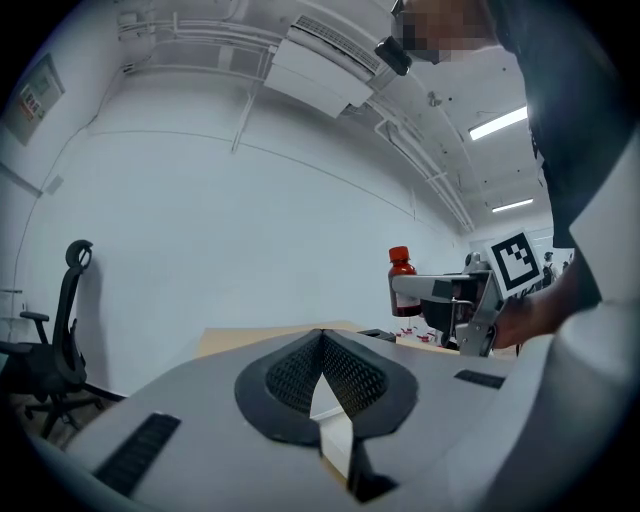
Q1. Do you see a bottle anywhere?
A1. Yes

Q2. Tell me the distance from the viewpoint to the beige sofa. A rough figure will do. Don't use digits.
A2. Beige sofa not visible

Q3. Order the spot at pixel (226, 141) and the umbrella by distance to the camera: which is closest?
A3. Not in this picture

